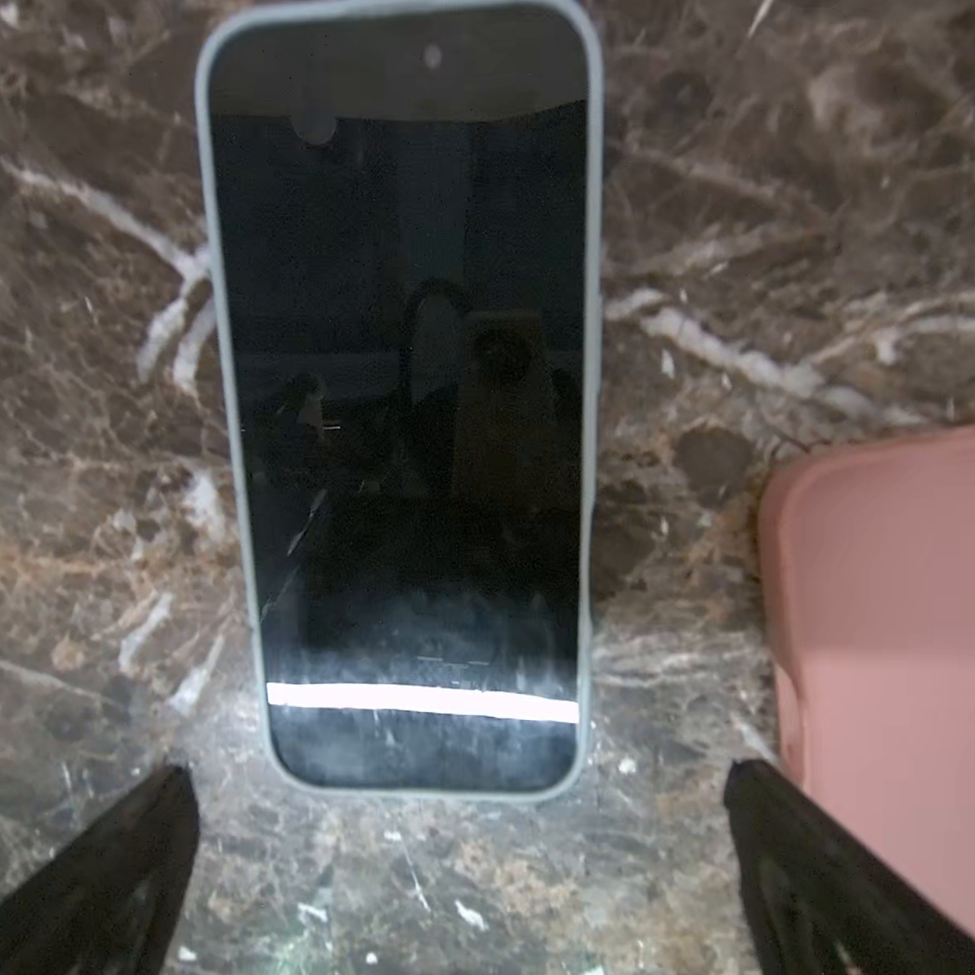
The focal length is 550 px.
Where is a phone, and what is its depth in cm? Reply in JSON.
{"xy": [400, 122], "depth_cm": 10.2}
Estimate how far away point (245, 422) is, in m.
0.113
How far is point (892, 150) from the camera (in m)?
0.105
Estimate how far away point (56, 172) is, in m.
0.116
